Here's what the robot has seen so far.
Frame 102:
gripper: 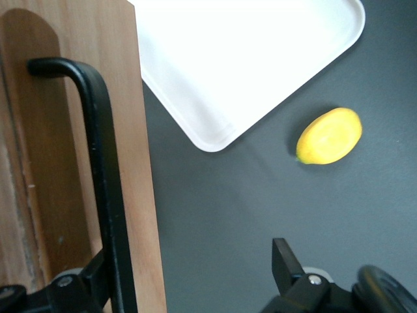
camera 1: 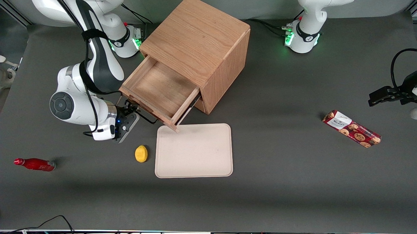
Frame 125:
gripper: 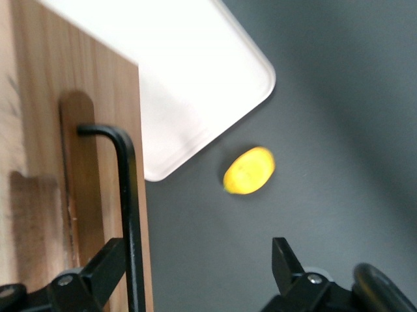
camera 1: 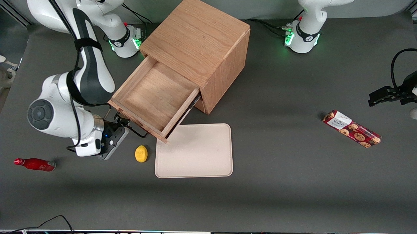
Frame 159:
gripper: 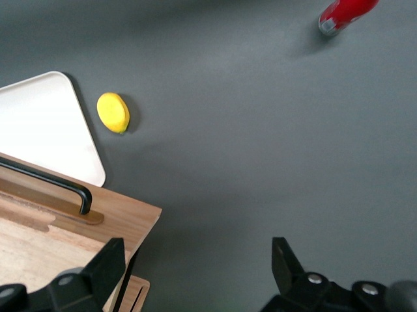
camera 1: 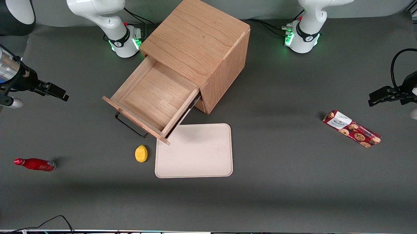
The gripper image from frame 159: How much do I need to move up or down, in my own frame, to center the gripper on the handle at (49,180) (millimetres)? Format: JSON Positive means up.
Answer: {"up_mm": 8}
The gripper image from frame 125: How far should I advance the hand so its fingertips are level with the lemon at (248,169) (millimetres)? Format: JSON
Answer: {"estimate_mm": 215}
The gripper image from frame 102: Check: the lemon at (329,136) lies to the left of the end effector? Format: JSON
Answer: {"estimate": false}
